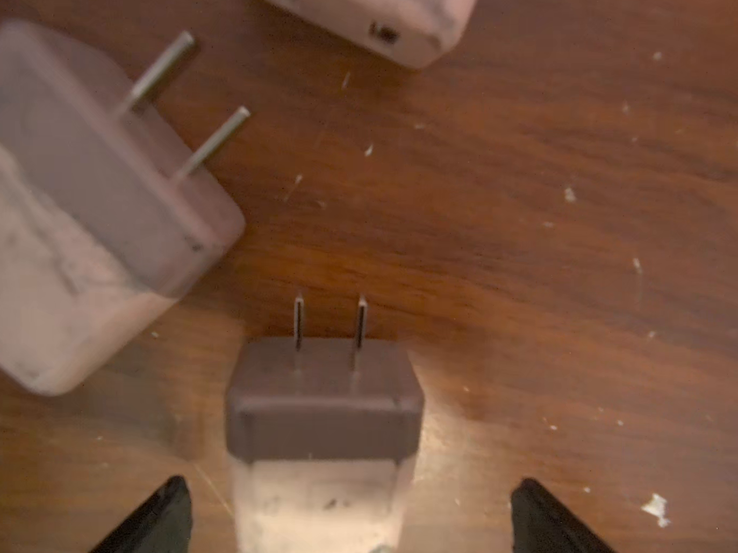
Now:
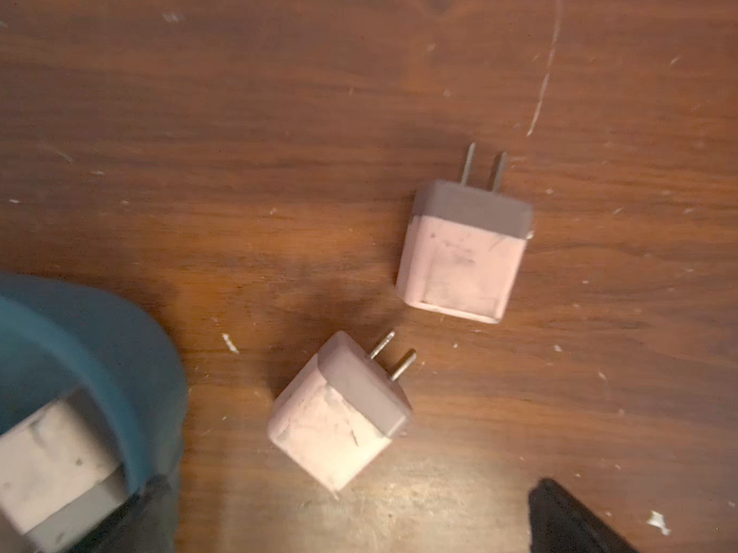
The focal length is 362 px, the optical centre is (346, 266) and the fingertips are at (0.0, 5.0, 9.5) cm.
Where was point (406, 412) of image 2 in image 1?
[198, 237]
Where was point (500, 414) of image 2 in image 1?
[443, 310]
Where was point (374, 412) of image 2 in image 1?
[107, 218]
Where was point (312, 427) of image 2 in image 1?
out of view
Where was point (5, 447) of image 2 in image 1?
out of view
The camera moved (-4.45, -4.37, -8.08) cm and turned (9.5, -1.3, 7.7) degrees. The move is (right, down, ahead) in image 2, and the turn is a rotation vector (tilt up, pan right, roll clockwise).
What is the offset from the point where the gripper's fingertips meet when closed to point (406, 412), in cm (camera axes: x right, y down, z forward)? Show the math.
Same point in image 1: (198, 237)
Lens distortion: small
Without the rotation = (198, 237) rotated by (-9.5, 1.3, -7.7) degrees = (208, 316)
Disparity in x = 208 − 406 = -198 px
Pixels from centre = 208 − 346 = -138 px
Depth = (focal length × move right − pixels from centre × move ahead) ÷ disparity = (362 × (-4.45) − (-138) × (-8.08)) ÷ (-198) = (-1610.9 − 1115.04) ÷ (-198) = -2725.94 ÷ (-198) = 13.8 cm
Right of the camera ≈ 2.3 cm
Down from the camera ≈ 5.2 cm
Offset = (right, down, depth) − fingertips = (2.3, 5.2, 13.8) − (0.0, 5.0, 9.5) = (2.3, 0.2, 4.3) cm
Is that point where the fingertips would close? no
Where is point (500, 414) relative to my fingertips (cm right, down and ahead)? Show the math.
Same point in image 1: (443, 310)
Lens distortion: small, but non-square pixels can throw off triangulation
Estimated depth ≈ 16.9 cm
Right of the camera ≈ 7.2 cm
Down from the camera ≈ 6.5 cm
Offset = (right, down, depth) − fingertips = (7.2, 6.5, 16.9) − (0.0, 5.0, 9.5) = (7.2, 1.5, 7.4) cm
Is that point where the fingertips would close? no
